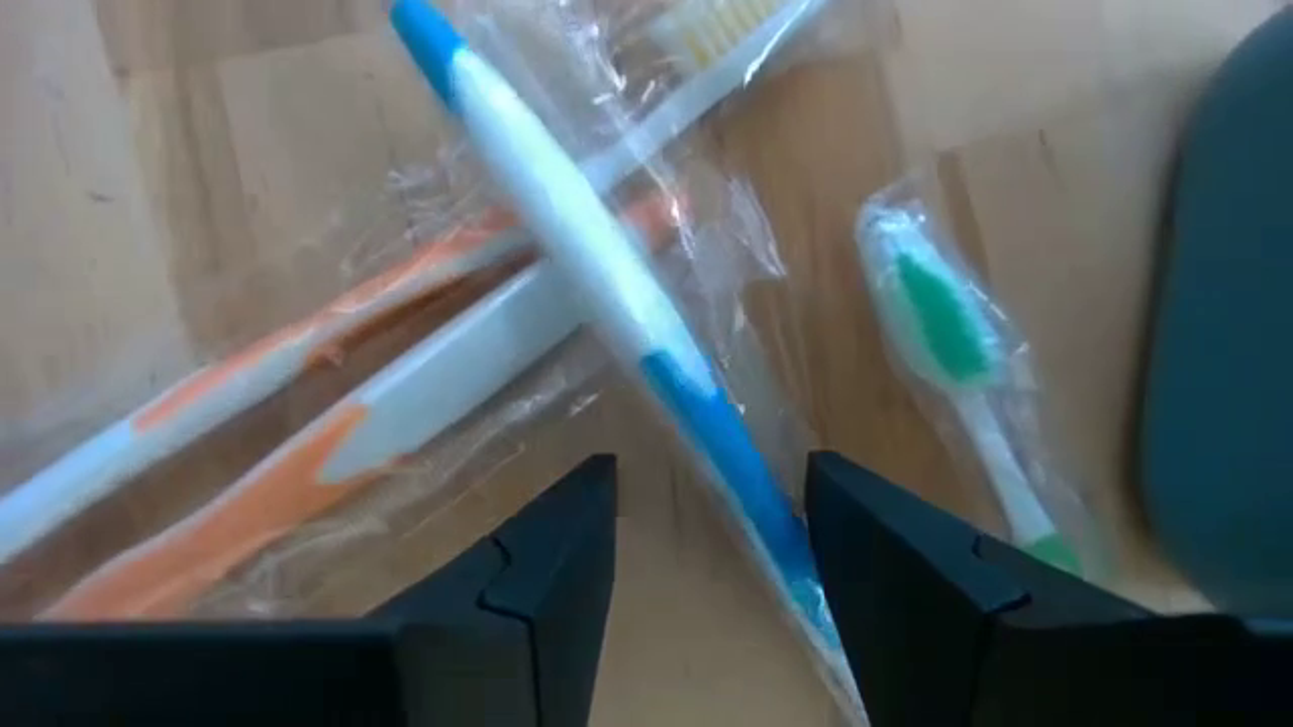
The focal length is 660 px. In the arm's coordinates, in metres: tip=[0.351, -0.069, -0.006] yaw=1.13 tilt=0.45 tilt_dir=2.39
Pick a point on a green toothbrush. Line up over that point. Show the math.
Green toothbrush: pixel (940, 332)
Where the gripper would land: (722, 474)
Gap right in the picture ~ 0.035 m
Gap up in the picture ~ 0.023 m
Picture right, in the arm's axes = (cos(yaw), sin(yaw)) = (cos(1.13), sin(1.13)) = (0.427, 0.904)
Picture up, in the arm's axes = (-sin(yaw), cos(yaw)) = (-0.904, 0.427)
Move = gap right * picture right + gap up * picture up = 0.035 * (0.427, 0.904) + 0.023 * (-0.904, 0.427) = (-0.006, 0.041) m
Target = tip + move = (0.351, -0.069) + (-0.006, 0.041) = (0.345, -0.028) m
Distance to move = sqrt((-0.006)**2 + 0.041**2) = 0.041 m
Lined up before the move (within 0.02 m)? 0.041 >= 0.02, so no
